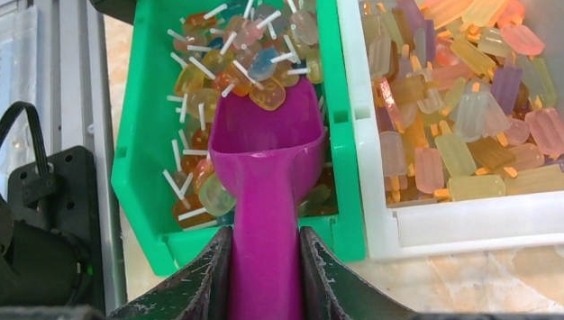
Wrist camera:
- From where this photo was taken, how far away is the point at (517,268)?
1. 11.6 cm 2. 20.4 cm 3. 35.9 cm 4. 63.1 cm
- 2. 20.4 cm
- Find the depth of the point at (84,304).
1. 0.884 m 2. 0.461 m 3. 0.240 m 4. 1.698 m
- 3. 0.240 m
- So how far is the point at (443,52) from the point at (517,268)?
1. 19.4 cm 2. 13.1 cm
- 2. 13.1 cm
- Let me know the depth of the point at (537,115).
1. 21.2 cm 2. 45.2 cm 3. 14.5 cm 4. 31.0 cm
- 1. 21.2 cm
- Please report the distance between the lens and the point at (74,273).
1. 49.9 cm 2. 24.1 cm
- 2. 24.1 cm
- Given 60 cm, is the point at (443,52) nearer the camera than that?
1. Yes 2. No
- 1. Yes
